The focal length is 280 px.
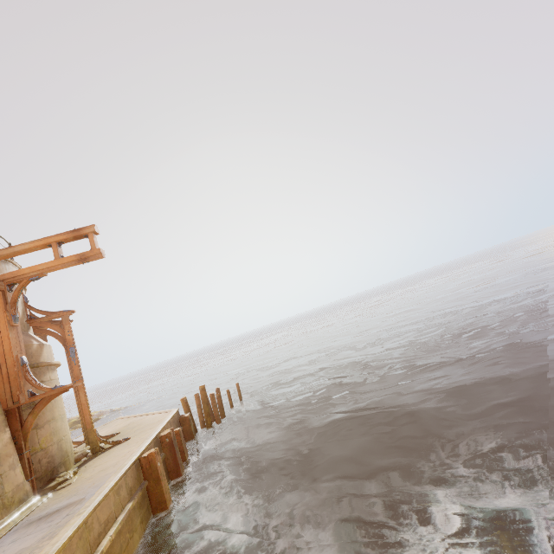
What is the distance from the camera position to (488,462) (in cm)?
636

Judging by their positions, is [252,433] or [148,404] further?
[148,404]

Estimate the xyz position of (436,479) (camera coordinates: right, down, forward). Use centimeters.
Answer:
(368, 468, 639)

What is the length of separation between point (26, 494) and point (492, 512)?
9944 millimetres

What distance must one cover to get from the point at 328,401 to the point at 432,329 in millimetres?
12589

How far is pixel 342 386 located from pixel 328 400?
69.5 inches

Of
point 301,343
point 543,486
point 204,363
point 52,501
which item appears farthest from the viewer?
point 204,363

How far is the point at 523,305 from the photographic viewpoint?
19.5 meters

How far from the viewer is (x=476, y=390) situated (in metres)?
9.82

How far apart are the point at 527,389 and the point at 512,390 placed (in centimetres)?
38

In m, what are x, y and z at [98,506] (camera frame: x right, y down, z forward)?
(-3.52, 4.53, 5.46)

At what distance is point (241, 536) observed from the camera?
6.76 m

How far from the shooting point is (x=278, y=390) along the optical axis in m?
19.4

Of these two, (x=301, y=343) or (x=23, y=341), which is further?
(x=301, y=343)

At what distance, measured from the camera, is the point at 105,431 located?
12828 mm

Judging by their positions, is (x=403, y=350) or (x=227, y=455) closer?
(x=227, y=455)

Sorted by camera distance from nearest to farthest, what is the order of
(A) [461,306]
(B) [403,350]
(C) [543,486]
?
(C) [543,486] < (B) [403,350] < (A) [461,306]

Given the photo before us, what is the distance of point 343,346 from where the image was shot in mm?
27875

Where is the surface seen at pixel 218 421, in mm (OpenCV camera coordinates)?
(-2815, 6985, 13344)

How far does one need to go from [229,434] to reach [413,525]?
1057 cm

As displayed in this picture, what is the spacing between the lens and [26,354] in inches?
321

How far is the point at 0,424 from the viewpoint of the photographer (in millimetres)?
6559

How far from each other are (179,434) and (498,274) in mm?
51121
